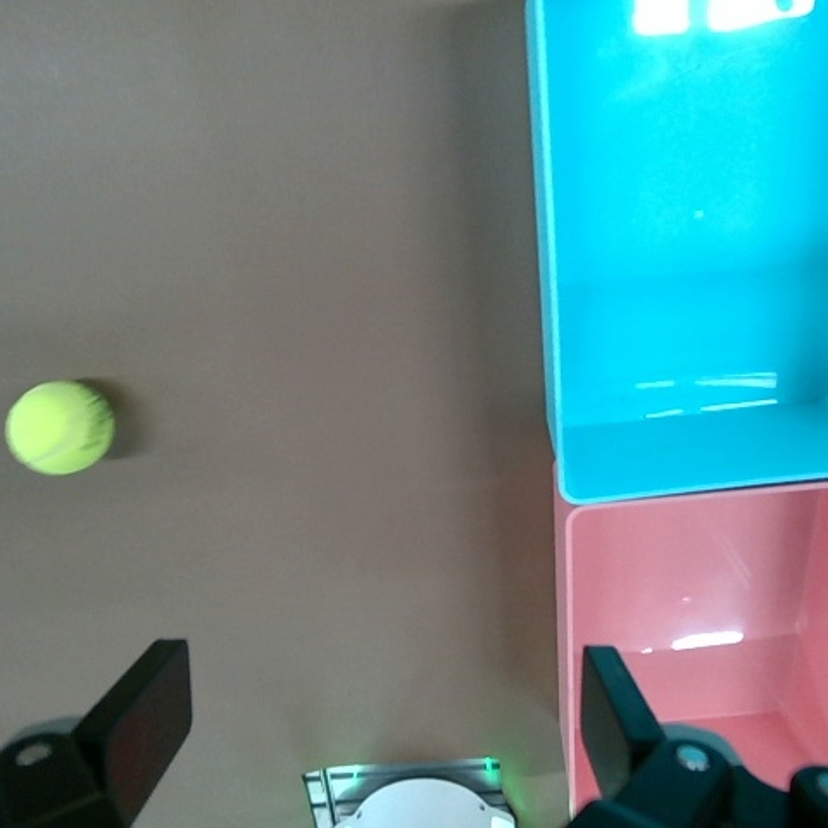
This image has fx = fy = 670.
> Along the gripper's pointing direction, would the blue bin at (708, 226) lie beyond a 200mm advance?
Yep
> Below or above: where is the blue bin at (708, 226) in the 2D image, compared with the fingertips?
Above
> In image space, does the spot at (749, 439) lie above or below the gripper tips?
Above
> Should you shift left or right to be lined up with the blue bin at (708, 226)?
Right
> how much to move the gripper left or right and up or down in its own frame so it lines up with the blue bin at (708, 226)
Right by 207mm, up by 158mm
